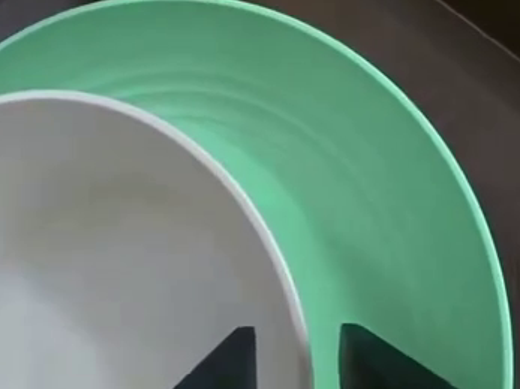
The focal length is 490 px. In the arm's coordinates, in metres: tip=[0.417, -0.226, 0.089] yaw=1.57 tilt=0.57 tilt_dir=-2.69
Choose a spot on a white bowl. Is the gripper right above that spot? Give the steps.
White bowl: pixel (45, 291)
Where the gripper would land: (302, 343)
Error right in the picture: about -0.111 m
Error up in the picture: about 0.020 m
Picture right, in the arm's axes = (cos(yaw), sin(yaw)) = (cos(1.57), sin(1.57)) = (0.001, 1.000)
Picture up, in the arm's axes = (-sin(yaw), cos(yaw)) = (-1.000, 0.001)
Move = error right * picture right + error up * picture up = -0.111 * (0.001, 1.000) + 0.020 * (-1.000, 0.001) = (-0.020, -0.111) m
New position = tip + move = (0.417, -0.226) + (-0.020, -0.111) = (0.397, -0.337) m
Length of the move = sqrt((-0.020)^2 + (-0.111)^2) = 0.113 m
Lined up (within 0.02 m)? 0.113 >= 0.02, so no
